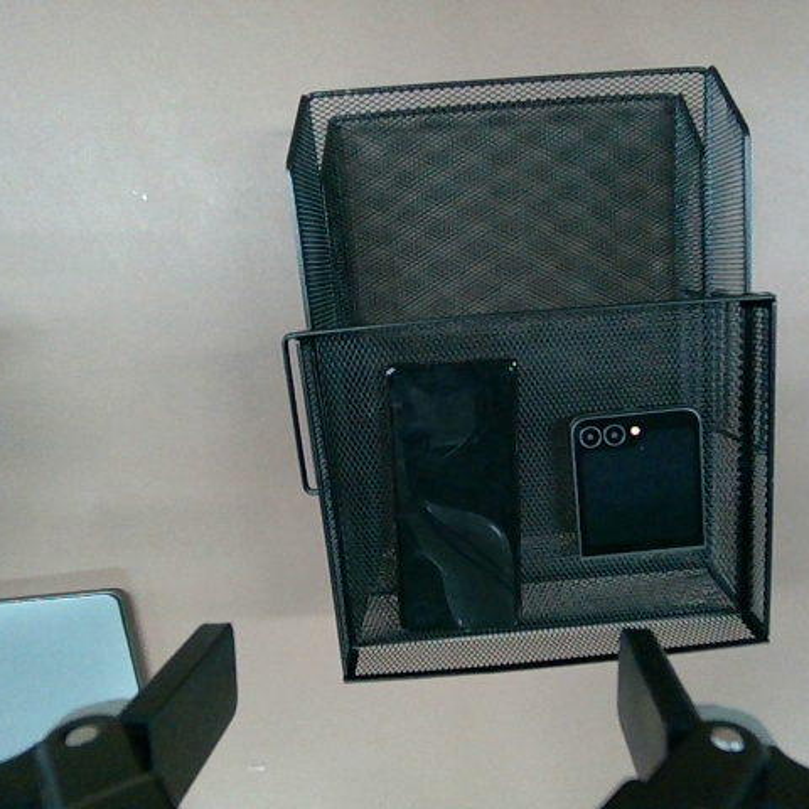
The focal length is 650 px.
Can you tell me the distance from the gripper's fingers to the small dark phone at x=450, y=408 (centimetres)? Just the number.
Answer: 19.5
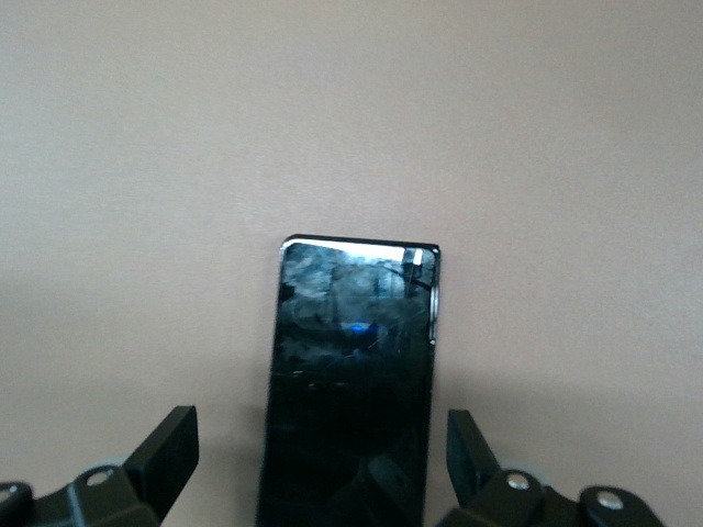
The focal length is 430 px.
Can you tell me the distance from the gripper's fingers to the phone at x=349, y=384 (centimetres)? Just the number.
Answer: 2.2
